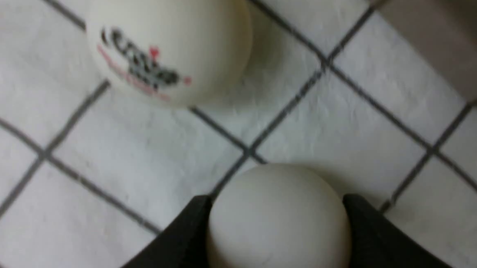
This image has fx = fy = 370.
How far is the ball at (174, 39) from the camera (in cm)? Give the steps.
Actual span ≈ 3.8 cm
Opposite edges: (87, 39), (252, 39)
Span in the image = 252 − 87 = 165 px
Depth = focal length × actual span / span in the image = 370 × 3.8 / 165 = 8.5 cm
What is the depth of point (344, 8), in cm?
12.0
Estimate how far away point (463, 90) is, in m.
0.125
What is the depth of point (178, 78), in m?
0.082
